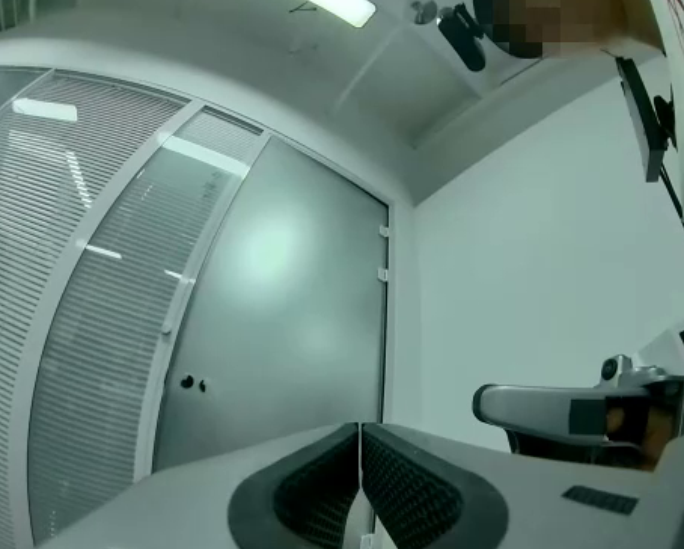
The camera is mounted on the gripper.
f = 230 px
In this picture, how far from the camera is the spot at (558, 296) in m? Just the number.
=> 0.675
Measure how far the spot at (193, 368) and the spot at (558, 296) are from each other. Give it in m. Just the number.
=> 1.338
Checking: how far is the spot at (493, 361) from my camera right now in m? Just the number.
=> 0.795
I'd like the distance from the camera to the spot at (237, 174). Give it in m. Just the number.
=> 0.984
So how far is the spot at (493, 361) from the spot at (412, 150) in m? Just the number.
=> 2.233
